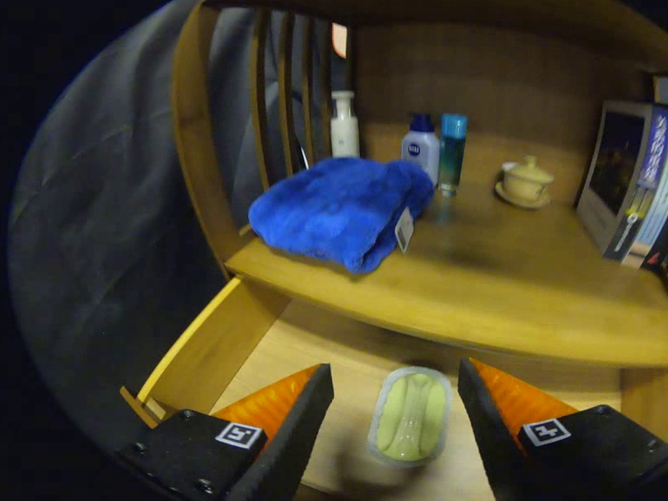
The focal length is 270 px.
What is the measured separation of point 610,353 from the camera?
0.116 metres

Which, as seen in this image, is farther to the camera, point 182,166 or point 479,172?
point 479,172

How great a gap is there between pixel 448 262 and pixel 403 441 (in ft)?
0.698

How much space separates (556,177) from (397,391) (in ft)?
1.528

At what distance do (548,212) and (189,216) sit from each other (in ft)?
3.130

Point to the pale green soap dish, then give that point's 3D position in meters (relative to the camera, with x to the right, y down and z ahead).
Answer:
(409, 416), at (0.062, 0.182, 0.203)

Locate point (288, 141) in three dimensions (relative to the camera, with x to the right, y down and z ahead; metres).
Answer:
(-0.069, -0.168, 0.337)

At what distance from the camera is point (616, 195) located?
0.192 metres

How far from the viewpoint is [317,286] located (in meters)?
0.255

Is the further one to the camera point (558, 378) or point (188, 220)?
point (188, 220)

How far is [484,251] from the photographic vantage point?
262 mm

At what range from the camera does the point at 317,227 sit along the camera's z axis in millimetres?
249

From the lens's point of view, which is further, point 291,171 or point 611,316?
point 291,171

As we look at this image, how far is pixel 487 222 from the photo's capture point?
0.315 metres

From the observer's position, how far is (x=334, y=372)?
27.5 centimetres

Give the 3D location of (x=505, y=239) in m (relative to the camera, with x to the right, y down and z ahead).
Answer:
(0.204, -0.018, 0.278)

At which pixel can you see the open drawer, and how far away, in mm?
[210,350], 263 mm

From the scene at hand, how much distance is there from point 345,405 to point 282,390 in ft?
0.557

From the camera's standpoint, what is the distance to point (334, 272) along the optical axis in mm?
266
